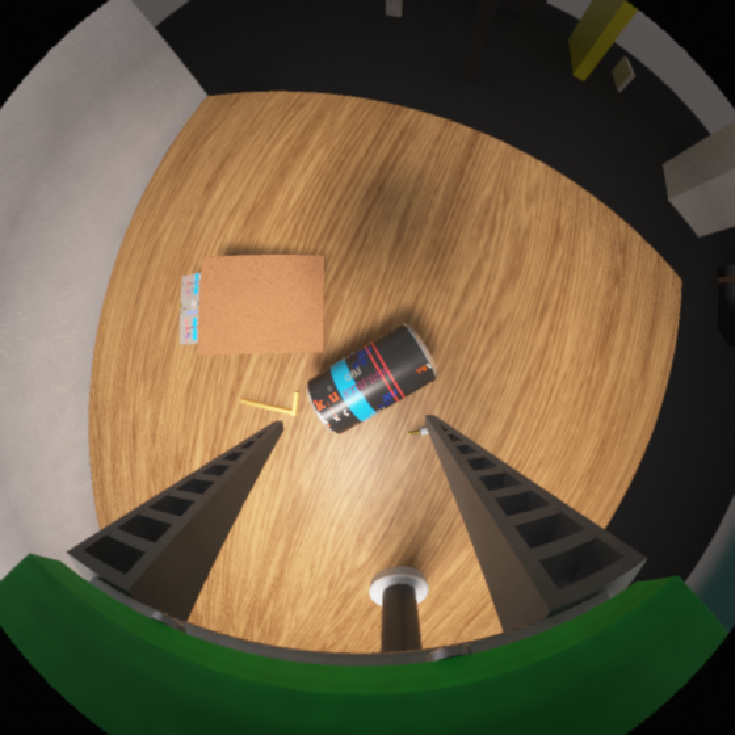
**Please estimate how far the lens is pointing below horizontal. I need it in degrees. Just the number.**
85

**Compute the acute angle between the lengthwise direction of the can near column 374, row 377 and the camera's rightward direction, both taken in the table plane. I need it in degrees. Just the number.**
31

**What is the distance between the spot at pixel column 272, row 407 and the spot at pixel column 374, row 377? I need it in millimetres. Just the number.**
145

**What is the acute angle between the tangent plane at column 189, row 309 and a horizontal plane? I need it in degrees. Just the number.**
0

